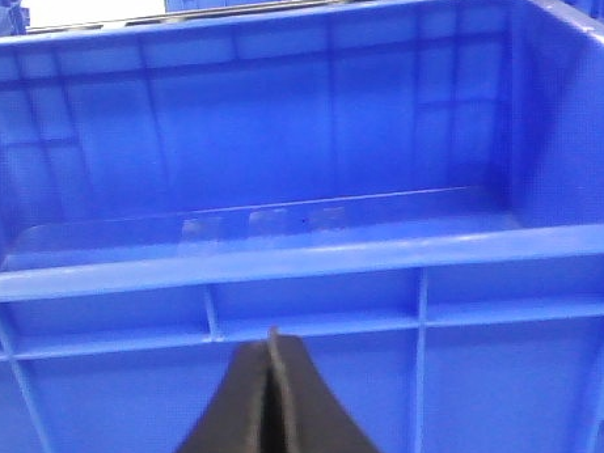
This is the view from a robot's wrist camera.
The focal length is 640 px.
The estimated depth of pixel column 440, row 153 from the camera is 514 mm.
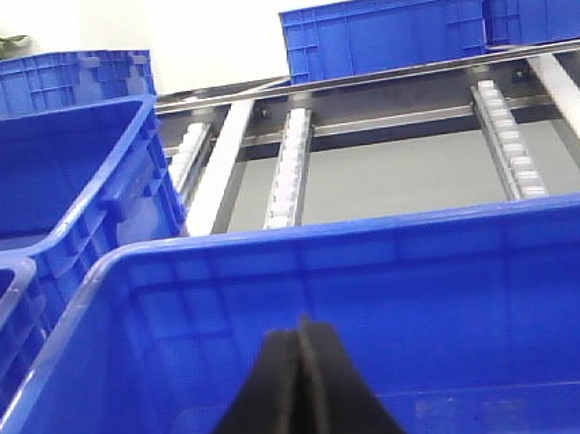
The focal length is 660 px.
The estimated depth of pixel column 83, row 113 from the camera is 760 mm.
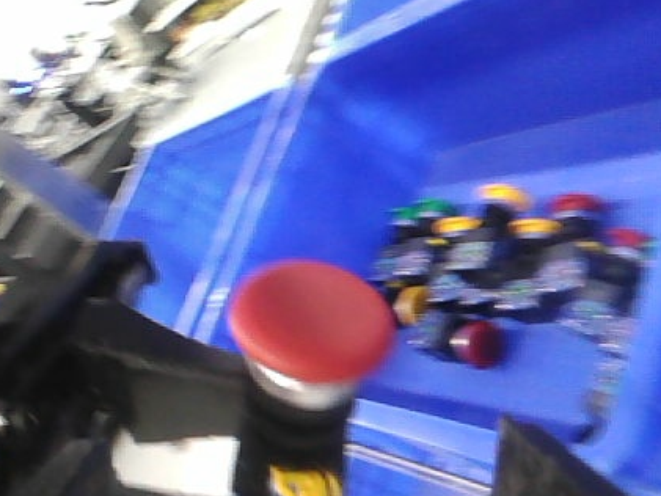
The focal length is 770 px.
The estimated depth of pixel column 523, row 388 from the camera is 559 mm.
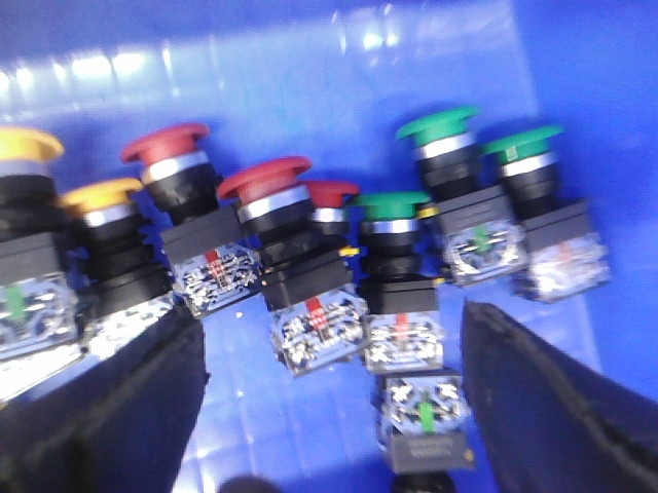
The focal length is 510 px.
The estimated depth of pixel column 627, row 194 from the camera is 225 mm.
